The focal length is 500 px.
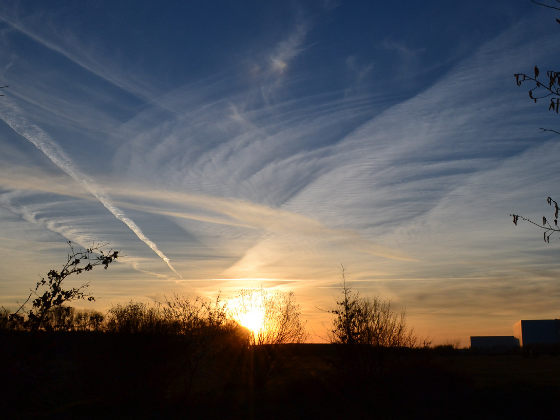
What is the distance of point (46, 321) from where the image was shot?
889 centimetres

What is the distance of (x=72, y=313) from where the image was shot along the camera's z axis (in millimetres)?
9394

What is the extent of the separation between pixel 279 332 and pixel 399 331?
10.9m

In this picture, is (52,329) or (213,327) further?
(213,327)

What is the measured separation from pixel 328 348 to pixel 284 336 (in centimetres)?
817

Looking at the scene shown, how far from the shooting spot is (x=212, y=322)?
2552 cm

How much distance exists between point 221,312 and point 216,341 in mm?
1521

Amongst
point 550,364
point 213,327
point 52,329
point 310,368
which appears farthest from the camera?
point 550,364

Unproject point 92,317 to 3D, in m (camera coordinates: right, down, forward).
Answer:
(-4.16, 2.38, 11.09)

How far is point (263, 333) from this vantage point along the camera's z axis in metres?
28.6

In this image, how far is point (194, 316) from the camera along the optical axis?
25099 mm

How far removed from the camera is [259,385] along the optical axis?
92.4 ft

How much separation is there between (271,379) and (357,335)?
11.4 m

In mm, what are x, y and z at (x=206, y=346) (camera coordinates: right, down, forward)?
(-3624, 6637, 24587)

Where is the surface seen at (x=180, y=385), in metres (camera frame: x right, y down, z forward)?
(-5.72, 10.01, 28.85)

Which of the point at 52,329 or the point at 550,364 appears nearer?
the point at 52,329

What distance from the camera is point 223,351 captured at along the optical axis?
28.9 meters

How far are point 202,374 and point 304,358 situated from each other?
1025 centimetres

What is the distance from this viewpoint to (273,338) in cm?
2878

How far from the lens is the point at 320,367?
40.2m

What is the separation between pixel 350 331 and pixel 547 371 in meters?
29.0

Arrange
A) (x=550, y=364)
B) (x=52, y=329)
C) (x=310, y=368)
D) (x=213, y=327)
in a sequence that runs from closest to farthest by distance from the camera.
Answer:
1. (x=52, y=329)
2. (x=213, y=327)
3. (x=310, y=368)
4. (x=550, y=364)

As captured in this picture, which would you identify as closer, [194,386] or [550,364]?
[194,386]
